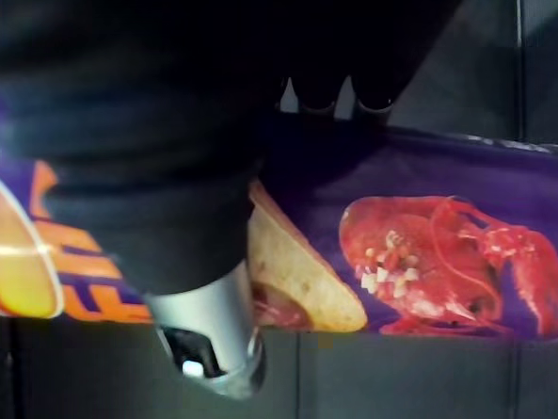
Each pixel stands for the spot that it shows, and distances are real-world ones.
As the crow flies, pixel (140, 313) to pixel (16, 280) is 3.7 cm.
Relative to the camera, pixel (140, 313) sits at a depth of 8.8 cm.
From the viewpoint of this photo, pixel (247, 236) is 7.2 cm away.
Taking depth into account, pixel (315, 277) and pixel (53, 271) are 8.0 cm apart.
